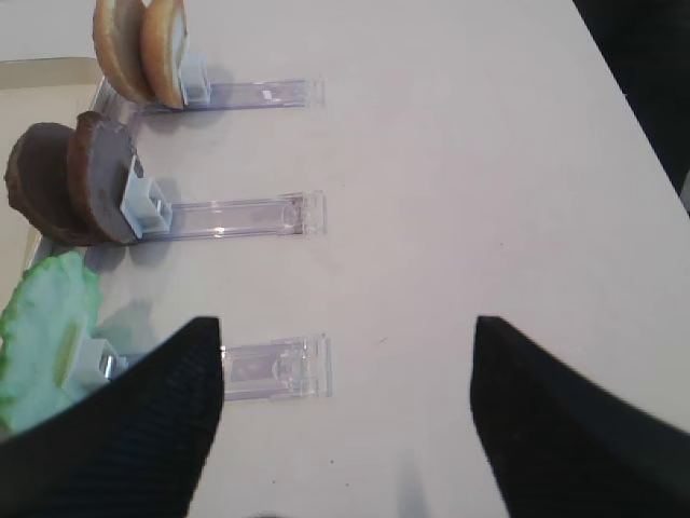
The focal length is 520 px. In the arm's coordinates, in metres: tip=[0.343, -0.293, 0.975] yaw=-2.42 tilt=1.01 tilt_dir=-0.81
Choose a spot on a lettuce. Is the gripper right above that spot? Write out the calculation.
Lettuce: at (42, 336)
Going straight down, the gripper lands at: (364, 510)
Error right in the picture ≈ -0.164 m
Error up in the picture ≈ 0.071 m
Picture right, in the arm's axes = (cos(yaw), sin(yaw)) = (cos(-2.42), sin(-2.42)) = (-0.751, -0.661)
Picture up, in the arm's axes = (-sin(yaw), cos(yaw)) = (0.661, -0.751)
Move = error right * picture right + error up * picture up = -0.164 * (-0.751, -0.661) + 0.071 * (0.661, -0.751) = (0.170, 0.055) m
Target = tip + move = (0.343, -0.293) + (0.170, 0.055) = (0.513, -0.238) m
Distance to move = sqrt(0.170^2 + 0.055^2) = 0.179 m
Lined up (within 0.02 m)? 0.179 >= 0.02, so no
